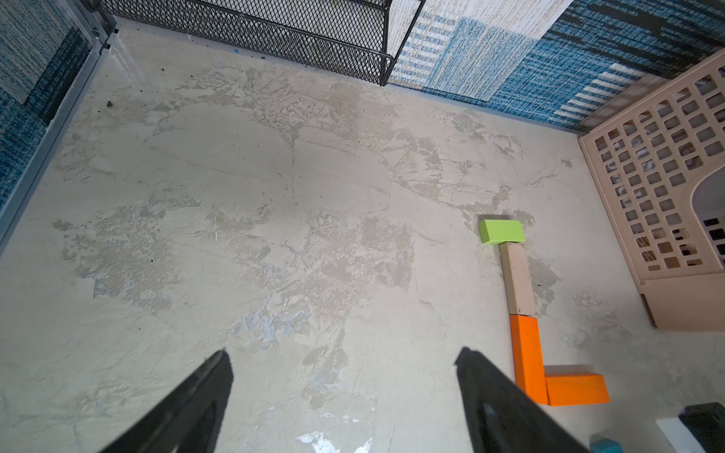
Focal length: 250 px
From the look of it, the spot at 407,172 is 14.5 in from the camera.
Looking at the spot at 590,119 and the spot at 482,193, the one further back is the spot at 590,119.
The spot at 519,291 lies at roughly 13.1 in from the camera.
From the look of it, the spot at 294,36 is 13.9 in from the camera.
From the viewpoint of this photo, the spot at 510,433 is 2.8 in away.
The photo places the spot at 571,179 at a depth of 17.4 in.
